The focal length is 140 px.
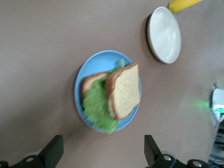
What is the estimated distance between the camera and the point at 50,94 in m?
0.282

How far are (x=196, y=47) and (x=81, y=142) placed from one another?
0.754 metres

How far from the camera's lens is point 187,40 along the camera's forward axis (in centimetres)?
67.4

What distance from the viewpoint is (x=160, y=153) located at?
0.114 metres

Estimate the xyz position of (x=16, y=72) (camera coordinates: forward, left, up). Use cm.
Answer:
(24.8, 17.2, 2.0)

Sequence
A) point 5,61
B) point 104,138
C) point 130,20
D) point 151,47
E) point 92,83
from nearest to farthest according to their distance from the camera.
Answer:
point 5,61 → point 92,83 → point 104,138 → point 130,20 → point 151,47

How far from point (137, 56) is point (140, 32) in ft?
0.279

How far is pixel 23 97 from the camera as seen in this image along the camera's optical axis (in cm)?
25.2

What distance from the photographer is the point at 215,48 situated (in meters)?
0.952

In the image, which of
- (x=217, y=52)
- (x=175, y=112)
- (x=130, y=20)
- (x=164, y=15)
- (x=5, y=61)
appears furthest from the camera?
(x=217, y=52)

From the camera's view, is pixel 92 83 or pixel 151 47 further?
pixel 151 47

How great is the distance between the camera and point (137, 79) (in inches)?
13.01

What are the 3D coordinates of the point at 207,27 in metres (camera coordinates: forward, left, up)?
(0.856, -0.597, 0.357)

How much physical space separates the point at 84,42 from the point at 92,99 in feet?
0.460

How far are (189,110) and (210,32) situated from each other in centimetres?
57.6

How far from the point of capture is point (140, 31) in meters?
0.461

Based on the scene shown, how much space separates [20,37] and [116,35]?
0.237 m

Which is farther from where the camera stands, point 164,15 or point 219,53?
point 219,53

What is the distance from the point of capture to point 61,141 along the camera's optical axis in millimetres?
148

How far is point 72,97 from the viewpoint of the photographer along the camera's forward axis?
0.311 meters

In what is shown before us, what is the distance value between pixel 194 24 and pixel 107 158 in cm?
79.1

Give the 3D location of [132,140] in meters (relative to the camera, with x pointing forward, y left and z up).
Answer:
(0.420, -0.065, -0.175)

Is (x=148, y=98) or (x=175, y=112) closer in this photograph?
(x=148, y=98)
